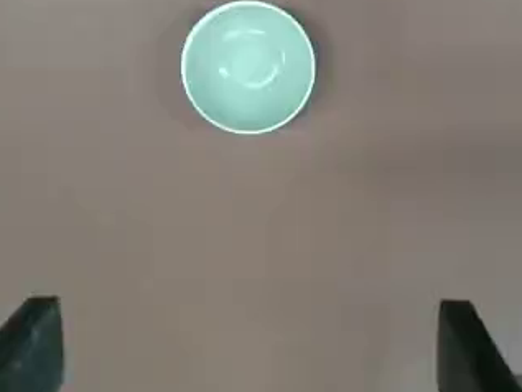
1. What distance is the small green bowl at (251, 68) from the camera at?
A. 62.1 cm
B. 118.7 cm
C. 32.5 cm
A. 62.1 cm
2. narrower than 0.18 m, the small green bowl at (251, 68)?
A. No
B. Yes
B. Yes
